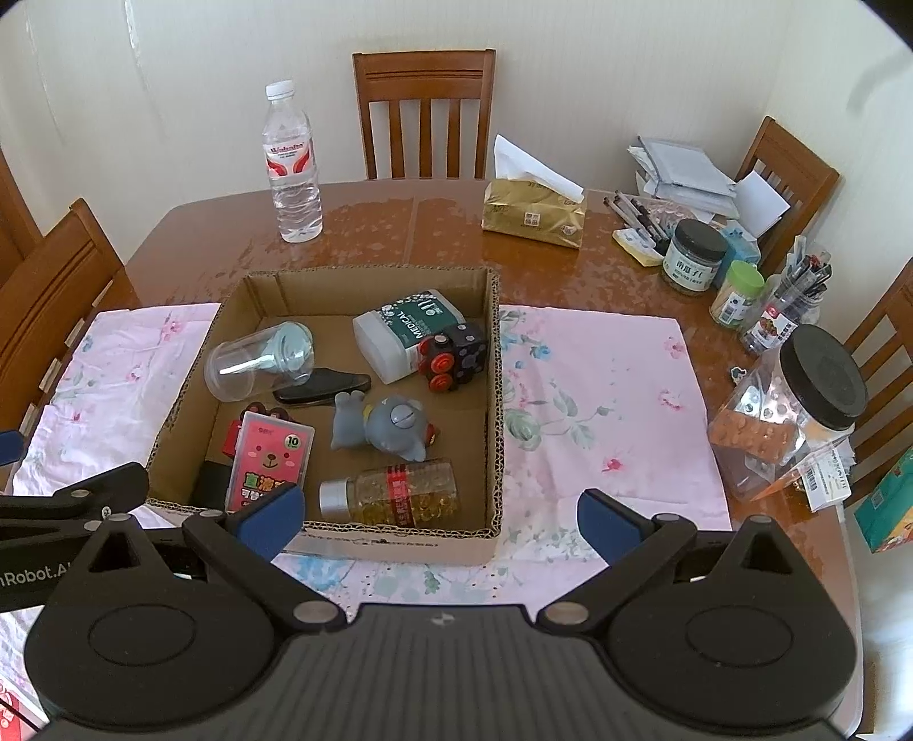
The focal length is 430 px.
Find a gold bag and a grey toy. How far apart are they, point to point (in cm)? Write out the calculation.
Gold bag: at (528, 209), depth ≈ 48.9 cm
Grey toy: at (398, 428), depth ≈ 28.8 cm
Gap in the image plane ≈ 28.8 cm
Depth gap = 48.9 − 28.8 = 20.1 cm
Distance = √(gap in the image plane² + depth gap²) = √(28.8² + 20.1²) = 35.1 cm
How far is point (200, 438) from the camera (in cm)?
32.0
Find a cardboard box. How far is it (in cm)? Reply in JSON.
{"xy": [321, 299], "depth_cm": 40.9}
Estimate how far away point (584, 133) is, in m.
1.081
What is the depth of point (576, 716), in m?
0.036
